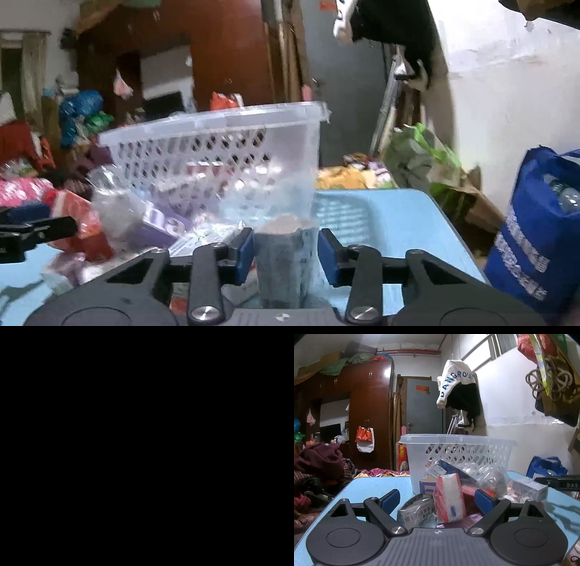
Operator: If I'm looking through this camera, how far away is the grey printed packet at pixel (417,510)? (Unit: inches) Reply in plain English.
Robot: In this image, the depth of the grey printed packet at pixel (417,510) is roughly 6.8 inches.
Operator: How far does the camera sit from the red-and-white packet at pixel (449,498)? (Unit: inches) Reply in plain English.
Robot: The red-and-white packet at pixel (449,498) has a depth from the camera of 5.6 inches.
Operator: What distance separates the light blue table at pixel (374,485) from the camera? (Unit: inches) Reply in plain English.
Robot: From the lens, the light blue table at pixel (374,485) is about 12.9 inches away.
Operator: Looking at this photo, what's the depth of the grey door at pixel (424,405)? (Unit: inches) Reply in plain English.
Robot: In camera coordinates, the grey door at pixel (424,405) has a depth of 102.3 inches.
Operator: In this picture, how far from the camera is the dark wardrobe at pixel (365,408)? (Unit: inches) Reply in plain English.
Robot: In this image, the depth of the dark wardrobe at pixel (365,408) is roughly 79.9 inches.
